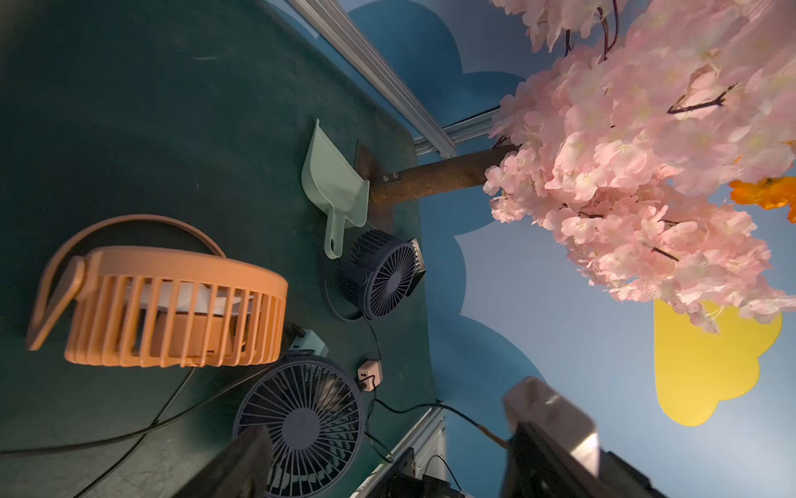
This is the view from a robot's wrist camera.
The orange desk fan seen at (170, 306) left of the gripper? (Y/N)
Y
If the hand keeps moving straight where it points, how far until the fingertips are level with the orange desk fan seen at (170, 306)? Give it in centimetres. Round it. Tell me briefly.
Looks like 7 cm.
